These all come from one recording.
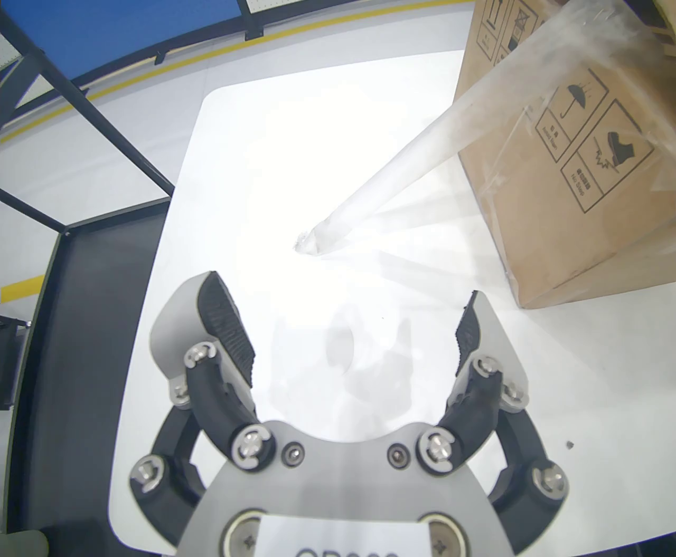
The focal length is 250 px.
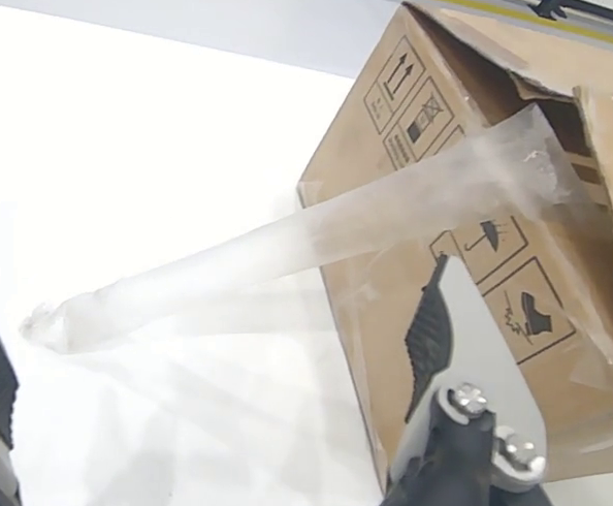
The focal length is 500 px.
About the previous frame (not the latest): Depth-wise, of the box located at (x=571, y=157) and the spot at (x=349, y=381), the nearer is the box located at (x=571, y=157).
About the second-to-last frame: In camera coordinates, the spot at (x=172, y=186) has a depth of 22.5 inches.
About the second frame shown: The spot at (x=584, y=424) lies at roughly 7.8 inches from the camera.
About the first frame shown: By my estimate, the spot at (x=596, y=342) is 7.9 inches from the camera.
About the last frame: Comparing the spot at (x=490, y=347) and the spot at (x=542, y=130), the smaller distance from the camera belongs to the spot at (x=490, y=347).
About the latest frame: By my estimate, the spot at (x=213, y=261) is 9.5 inches from the camera.
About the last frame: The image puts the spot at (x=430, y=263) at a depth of 10.4 inches.
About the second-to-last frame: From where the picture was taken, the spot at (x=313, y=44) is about 61.4 inches away.
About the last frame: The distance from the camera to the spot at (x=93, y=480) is 9.1 inches.
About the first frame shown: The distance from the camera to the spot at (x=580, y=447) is 7.0 inches.
